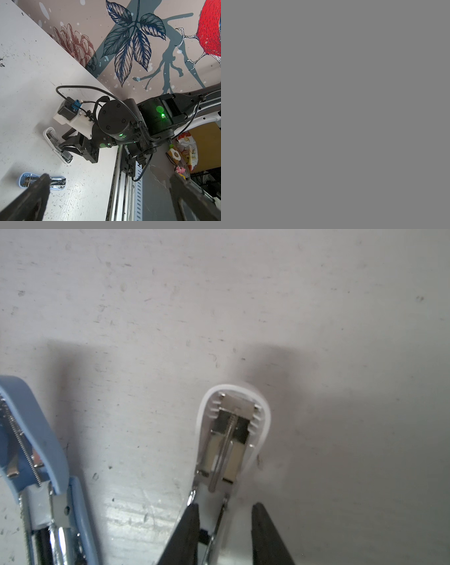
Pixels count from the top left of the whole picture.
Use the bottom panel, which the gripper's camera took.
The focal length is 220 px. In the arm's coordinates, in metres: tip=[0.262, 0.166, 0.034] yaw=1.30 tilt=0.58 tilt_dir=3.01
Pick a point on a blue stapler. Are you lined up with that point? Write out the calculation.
Blue stapler: at (8, 433)
Going straight down, the gripper lands at: (226, 495)
Error right in the picture: about -0.103 m
Error up in the picture: about 0.032 m
Picture right, in the arm's axes = (cos(yaw), sin(yaw)) = (cos(1.30), sin(1.30)) = (0.267, 0.964)
Picture up, in the arm's axes = (-sin(yaw), cos(yaw)) = (-0.964, 0.267)
Move = error right * picture right + error up * picture up = -0.103 * (0.267, 0.964) + 0.032 * (-0.964, 0.267) = (-0.058, -0.091) m
Goal = tip + move = (0.262, 0.166) + (-0.058, -0.091) = (0.204, 0.075) m
Distance to move = sqrt((-0.058)^2 + (-0.091)^2) = 0.108 m
Lined up (within 0.02 m)? 0.108 >= 0.02, so no
